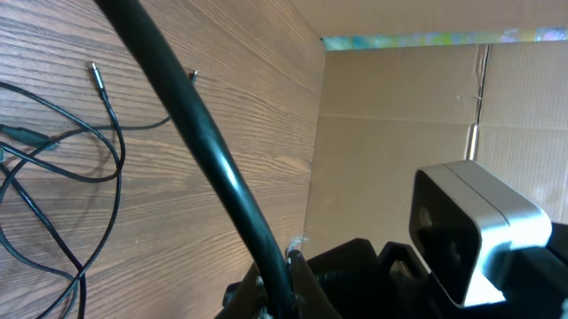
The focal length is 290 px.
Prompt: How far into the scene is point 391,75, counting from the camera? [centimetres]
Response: 85.3 cm.

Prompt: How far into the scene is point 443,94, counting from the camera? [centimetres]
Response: 78.8 cm.

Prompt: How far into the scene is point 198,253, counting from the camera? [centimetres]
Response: 51.1 cm.

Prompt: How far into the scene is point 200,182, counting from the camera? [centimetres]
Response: 49.5 cm.

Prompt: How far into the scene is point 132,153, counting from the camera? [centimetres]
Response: 37.7 cm.

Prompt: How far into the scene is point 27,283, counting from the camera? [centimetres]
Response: 29.1 cm.

